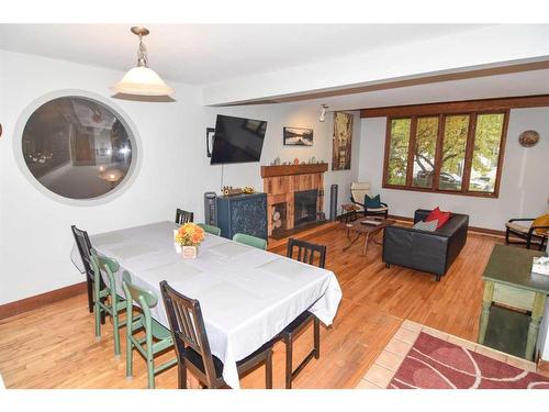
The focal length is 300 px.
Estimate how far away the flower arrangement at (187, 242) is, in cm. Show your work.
Endpoints: (189, 222), (189, 258)
Actual size ≈ 29.5 cm
Size in pixels = 258 − 222 = 36 px
Depth = focal length × actual size ÷ size in pixels = 300 × 29.5 ÷ 36 = 245.8 cm
